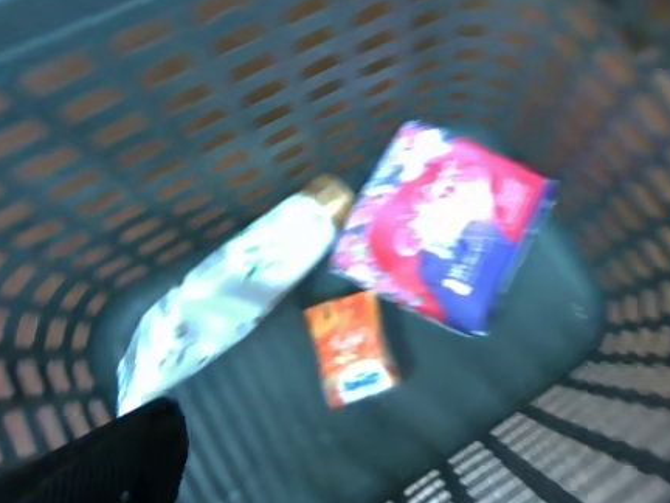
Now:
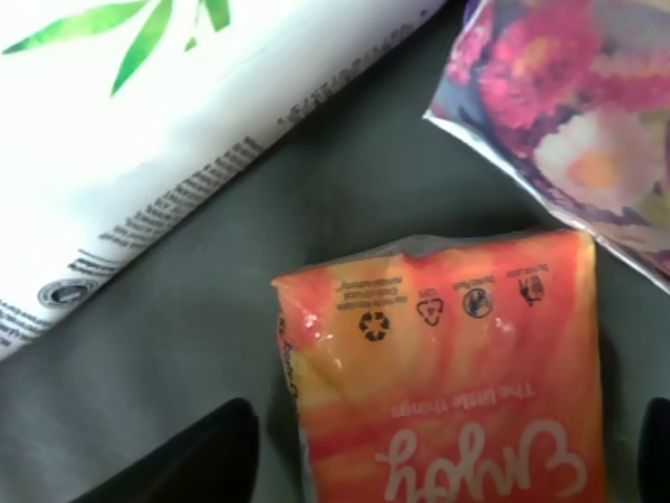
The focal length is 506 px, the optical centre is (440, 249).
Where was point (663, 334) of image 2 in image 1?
[416, 336]
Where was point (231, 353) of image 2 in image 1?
[296, 365]
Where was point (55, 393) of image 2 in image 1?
[248, 386]
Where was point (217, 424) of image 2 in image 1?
on the gripper
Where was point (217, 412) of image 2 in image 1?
on the gripper
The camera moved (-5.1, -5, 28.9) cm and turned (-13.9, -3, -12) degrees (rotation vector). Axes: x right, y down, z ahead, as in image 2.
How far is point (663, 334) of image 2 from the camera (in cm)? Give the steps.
Same point in image 1: (416, 336)
Lens distortion: small
With the camera's turn undone = (416, 336) rotated by (13.9, 3, 12) degrees = (438, 209)
Shift in x = 438 - 663 = -225 px
Pixels from centre = 438 - 440 = -2 px
Depth = (focal length * move right - pixels from centre * move ahead) / shift = (506 * (-5.1) - (-2) * 28.9) / (-225) = (-2580.6 - (-57.8)) / (-225) = -2522.8 / (-225) = 11.2 cm
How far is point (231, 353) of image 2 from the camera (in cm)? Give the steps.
Same point in image 1: (296, 365)
Lens distortion: small
With the camera's turn undone = (296, 365) rotated by (13.9, 3, 12) degrees = (319, 212)
Shift in y = 212 - 353 = -141 px
Pixels from centre = 212 - 249 = -37 px
Depth = (focal length * move down - pixels from centre * move ahead) / shift = (506 * (-5) - (-37) * 28.9) / (-141) = (-2530 - (-1069.3)) / (-141) = -1460.7 / (-141) = 10.4 cm
